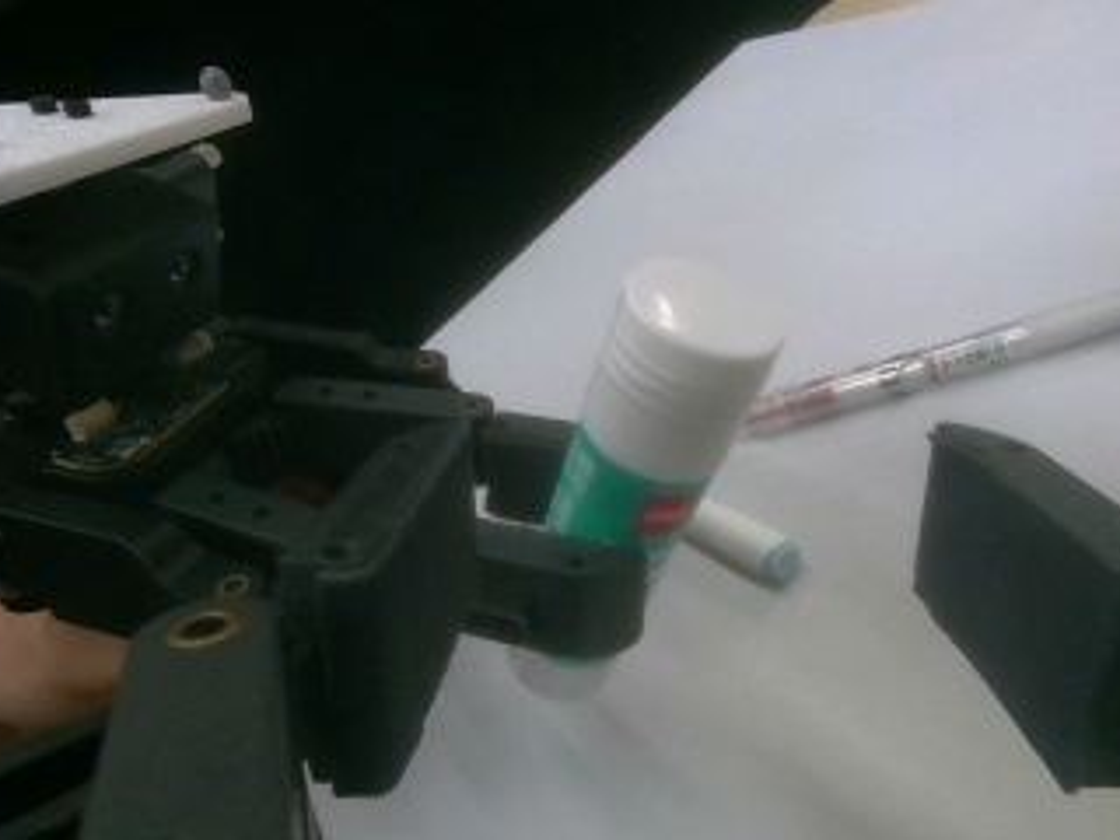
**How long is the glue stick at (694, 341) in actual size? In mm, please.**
50 mm

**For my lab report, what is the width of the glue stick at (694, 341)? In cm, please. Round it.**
2 cm

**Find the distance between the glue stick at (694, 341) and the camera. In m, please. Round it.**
0.11 m

